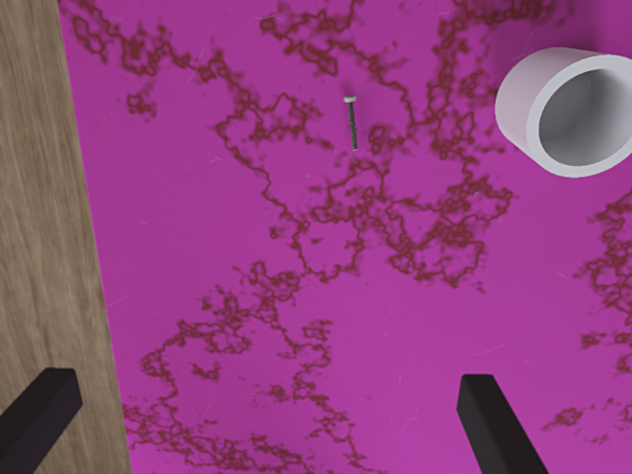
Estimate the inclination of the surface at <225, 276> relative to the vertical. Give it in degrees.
90°.
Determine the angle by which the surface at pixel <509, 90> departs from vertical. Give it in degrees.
0°.
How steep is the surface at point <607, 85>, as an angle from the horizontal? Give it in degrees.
90°.
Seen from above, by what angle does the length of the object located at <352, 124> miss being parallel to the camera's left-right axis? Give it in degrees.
82°.
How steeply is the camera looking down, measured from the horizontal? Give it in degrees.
62°.
